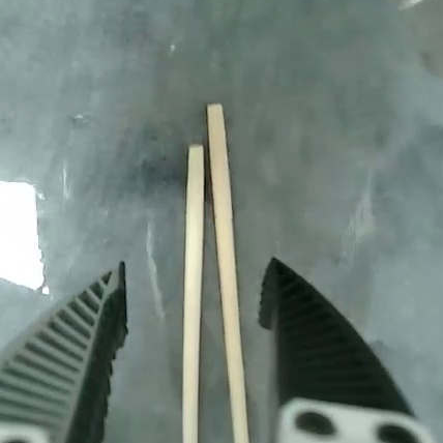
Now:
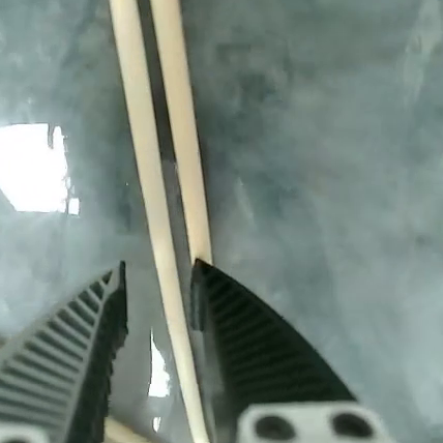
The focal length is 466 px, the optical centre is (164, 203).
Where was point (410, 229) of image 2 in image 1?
hidden
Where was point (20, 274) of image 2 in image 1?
hidden
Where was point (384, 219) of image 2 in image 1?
hidden
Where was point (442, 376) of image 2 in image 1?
out of view
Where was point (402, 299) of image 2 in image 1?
hidden
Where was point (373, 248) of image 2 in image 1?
hidden
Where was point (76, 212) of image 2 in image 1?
hidden
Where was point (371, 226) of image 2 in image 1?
hidden
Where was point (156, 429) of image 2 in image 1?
out of view
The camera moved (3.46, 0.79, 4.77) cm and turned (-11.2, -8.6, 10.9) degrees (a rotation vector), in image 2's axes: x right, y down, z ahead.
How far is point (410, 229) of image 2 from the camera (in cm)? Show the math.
Same point in image 1: hidden, so can't triangulate
Depth ~ 12.9 cm
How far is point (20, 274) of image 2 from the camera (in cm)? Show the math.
Same point in image 1: hidden, so can't triangulate
Depth ~ 13.6 cm
